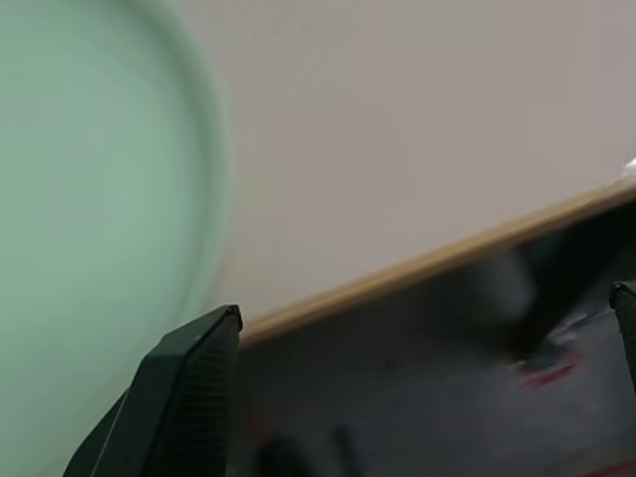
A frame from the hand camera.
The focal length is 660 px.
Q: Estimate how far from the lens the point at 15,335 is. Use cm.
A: ~22.7 cm
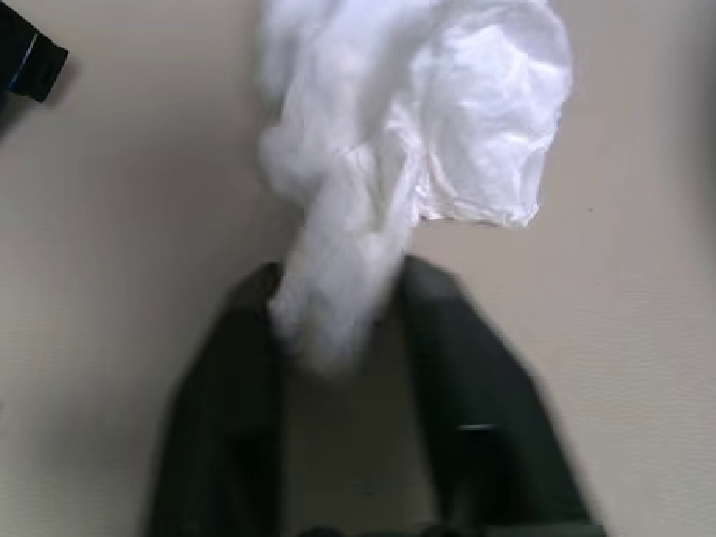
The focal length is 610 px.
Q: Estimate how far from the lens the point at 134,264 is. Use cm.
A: ~12.6 cm
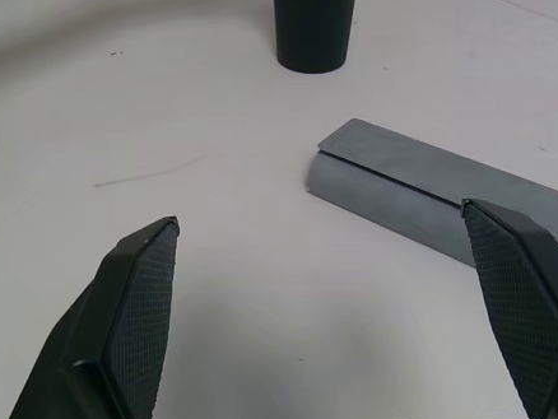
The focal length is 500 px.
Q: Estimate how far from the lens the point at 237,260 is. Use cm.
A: ~26.9 cm
